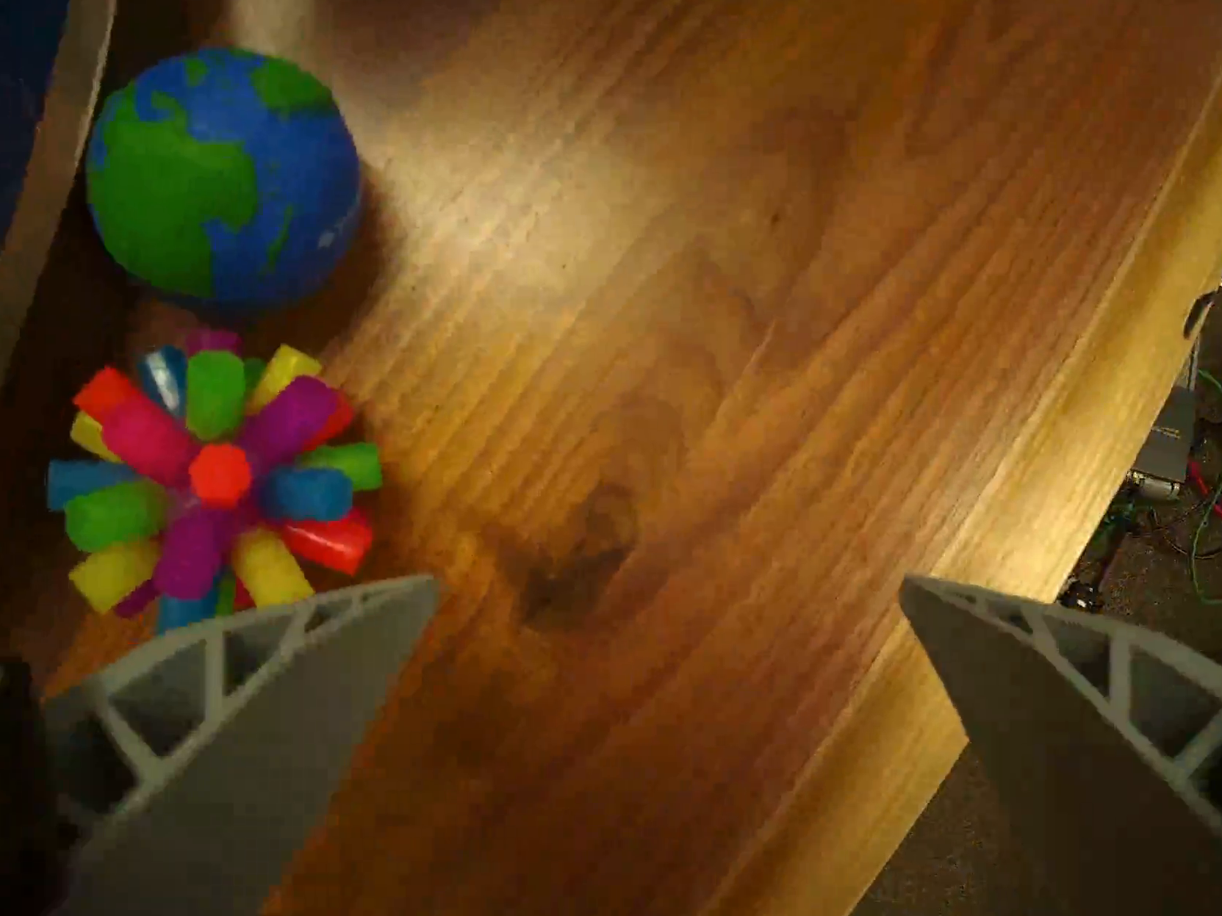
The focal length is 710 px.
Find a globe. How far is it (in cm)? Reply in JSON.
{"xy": [221, 156], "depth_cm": 13.7}
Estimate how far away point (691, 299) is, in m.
0.216
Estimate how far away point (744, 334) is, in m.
0.218
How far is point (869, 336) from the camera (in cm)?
22.5
